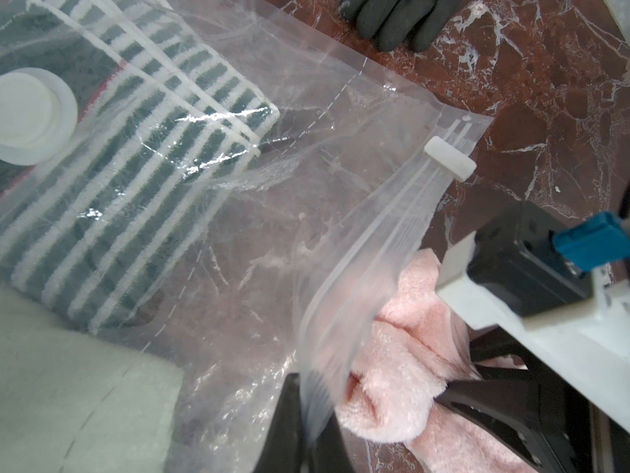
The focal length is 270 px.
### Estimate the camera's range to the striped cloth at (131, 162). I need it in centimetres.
Approximately 15.3 cm.

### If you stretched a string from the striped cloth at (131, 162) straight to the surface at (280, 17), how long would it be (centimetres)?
Approximately 18.3 cm.

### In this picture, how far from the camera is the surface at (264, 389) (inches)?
Approximately 7.8 in.

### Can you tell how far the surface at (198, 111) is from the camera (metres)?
Approximately 0.170 m.

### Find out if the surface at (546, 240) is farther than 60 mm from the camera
Yep.

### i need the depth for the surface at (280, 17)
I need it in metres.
Approximately 0.238 m.

